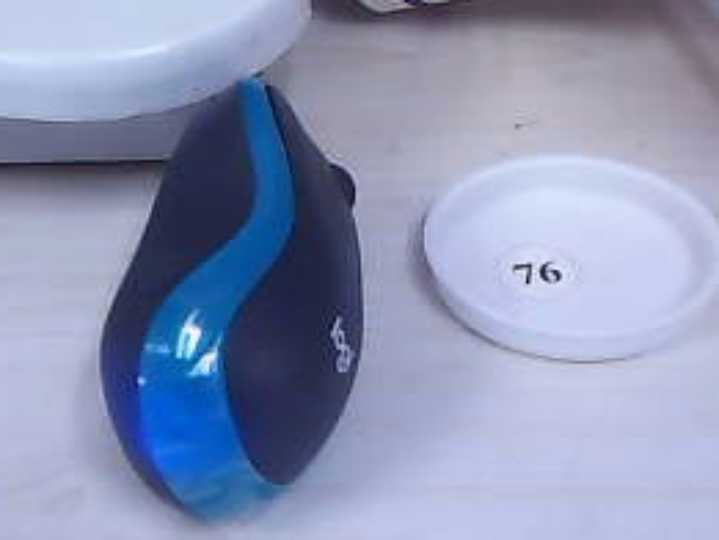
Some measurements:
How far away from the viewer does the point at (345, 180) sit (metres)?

0.290 metres

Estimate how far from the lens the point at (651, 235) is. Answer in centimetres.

30.9 centimetres

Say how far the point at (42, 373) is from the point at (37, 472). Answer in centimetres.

2.9 centimetres

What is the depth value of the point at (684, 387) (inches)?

10.9 inches

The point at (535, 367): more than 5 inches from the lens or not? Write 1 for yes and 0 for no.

1

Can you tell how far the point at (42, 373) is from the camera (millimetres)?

277 millimetres

